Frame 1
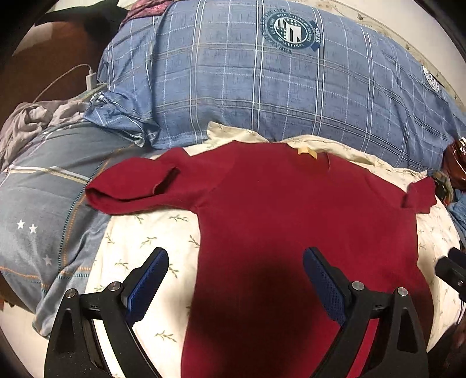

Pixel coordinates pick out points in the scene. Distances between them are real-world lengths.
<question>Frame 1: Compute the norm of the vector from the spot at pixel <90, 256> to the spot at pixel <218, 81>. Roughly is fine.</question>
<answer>Somewhere around 45cm.</answer>
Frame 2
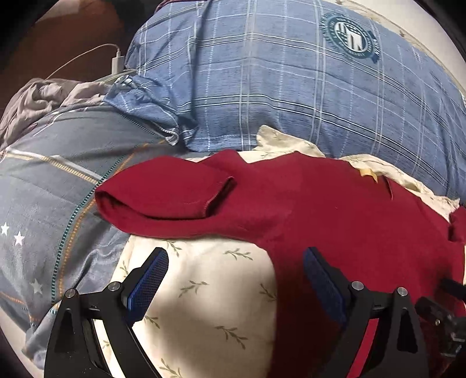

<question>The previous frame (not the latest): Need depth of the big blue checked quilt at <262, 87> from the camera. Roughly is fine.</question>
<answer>Looks like 37cm.</answer>
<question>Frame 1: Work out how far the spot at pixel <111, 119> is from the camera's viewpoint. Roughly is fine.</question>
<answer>It's 33cm away.</answer>
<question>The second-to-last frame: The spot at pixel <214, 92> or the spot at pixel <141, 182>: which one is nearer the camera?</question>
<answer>It's the spot at pixel <141, 182>.</answer>
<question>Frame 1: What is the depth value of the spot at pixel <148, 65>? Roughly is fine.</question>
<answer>33cm.</answer>
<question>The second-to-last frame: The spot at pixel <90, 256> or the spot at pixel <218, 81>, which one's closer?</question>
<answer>The spot at pixel <90, 256> is the nearer one.</answer>
